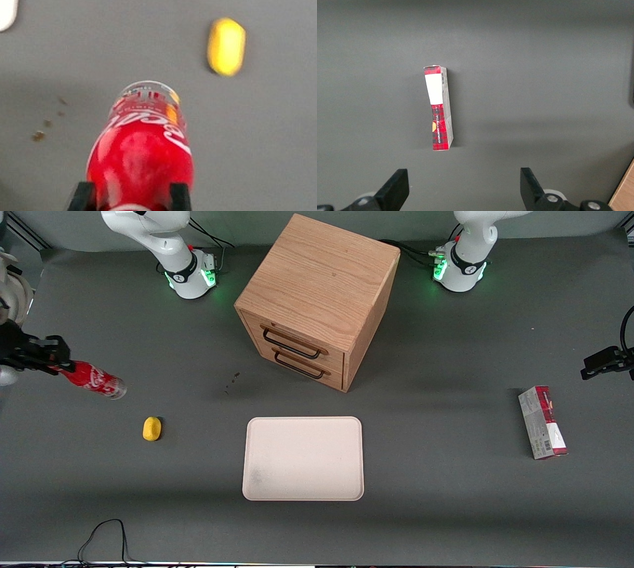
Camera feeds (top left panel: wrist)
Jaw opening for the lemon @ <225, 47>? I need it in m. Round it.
0.06 m
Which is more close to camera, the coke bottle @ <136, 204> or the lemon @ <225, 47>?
the coke bottle
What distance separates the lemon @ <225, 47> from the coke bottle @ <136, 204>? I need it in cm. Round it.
48 cm
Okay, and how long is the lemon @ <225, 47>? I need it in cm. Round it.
8 cm
